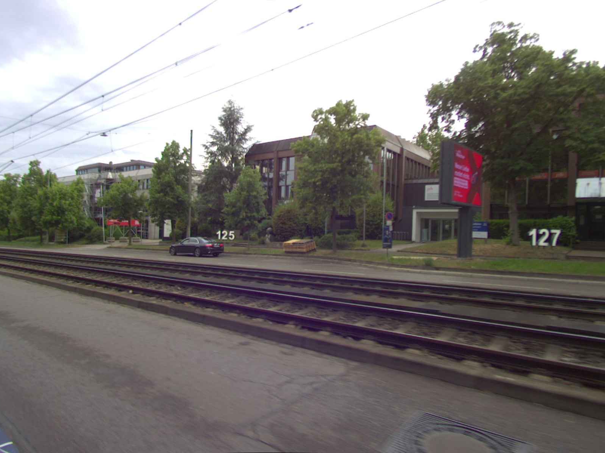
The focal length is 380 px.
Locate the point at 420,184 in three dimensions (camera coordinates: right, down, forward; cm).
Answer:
(1189, -417, 3948)

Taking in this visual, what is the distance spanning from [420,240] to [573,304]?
1205 inches

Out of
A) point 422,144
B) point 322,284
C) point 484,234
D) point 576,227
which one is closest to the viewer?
point 322,284

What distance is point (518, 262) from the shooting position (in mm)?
17069

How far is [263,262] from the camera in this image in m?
25.0

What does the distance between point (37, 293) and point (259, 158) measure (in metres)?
37.4

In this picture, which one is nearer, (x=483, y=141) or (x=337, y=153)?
(x=483, y=141)

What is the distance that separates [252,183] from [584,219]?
2304 centimetres

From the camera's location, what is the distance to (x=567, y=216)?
88.4ft

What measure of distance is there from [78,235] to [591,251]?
63309mm

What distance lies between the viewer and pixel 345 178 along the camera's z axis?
75.8 ft

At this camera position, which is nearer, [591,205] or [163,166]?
[591,205]

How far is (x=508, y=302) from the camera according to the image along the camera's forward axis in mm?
8592

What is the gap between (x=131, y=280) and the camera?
11813 mm

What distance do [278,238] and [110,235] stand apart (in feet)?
100

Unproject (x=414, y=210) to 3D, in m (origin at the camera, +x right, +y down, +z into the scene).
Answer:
(10.65, -1.48, 37.23)

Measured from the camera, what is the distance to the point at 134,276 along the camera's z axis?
1319 centimetres

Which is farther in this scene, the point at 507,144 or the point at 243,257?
the point at 243,257

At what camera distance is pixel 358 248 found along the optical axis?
2875cm

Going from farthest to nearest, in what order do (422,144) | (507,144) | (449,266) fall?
(422,144) > (507,144) > (449,266)

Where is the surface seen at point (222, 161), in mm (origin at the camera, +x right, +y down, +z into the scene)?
(-9863, -7857, 45766)

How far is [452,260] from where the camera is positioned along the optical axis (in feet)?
62.3

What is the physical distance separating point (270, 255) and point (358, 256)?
7.27m
